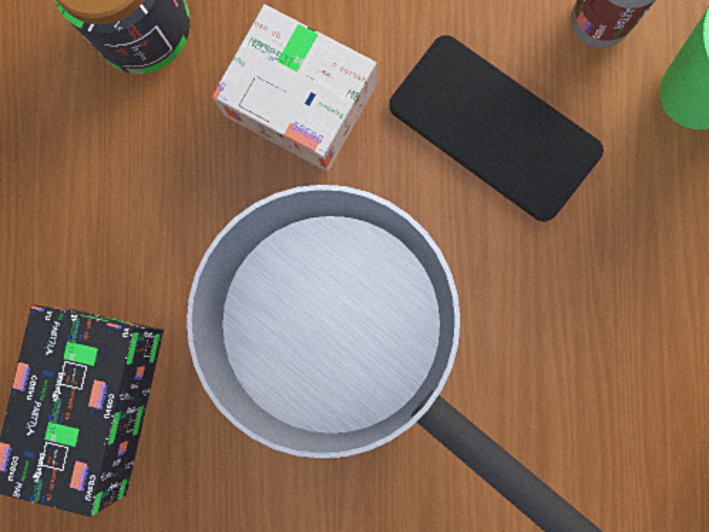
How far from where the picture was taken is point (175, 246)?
2.002ft

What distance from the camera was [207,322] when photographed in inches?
21.67

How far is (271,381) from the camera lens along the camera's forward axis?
23.40 inches

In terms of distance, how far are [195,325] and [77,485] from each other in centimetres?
13.1

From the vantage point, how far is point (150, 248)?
611mm

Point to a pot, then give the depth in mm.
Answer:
[359, 352], 595 mm

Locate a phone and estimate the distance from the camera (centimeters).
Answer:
[496,128], 60.3 centimeters

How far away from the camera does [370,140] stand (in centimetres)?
61.4

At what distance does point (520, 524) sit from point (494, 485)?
0.114 m

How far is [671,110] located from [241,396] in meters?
0.365

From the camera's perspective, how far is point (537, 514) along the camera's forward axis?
478mm

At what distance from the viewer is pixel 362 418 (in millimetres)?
590

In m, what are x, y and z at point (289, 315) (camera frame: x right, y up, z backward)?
(-0.048, -0.036, -0.599)

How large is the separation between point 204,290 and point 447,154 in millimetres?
207

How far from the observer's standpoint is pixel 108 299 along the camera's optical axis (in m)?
0.608

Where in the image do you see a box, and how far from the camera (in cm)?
[296, 87], 56.7 cm

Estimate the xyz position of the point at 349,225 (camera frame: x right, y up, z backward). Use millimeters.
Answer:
(-4, 30, -604)
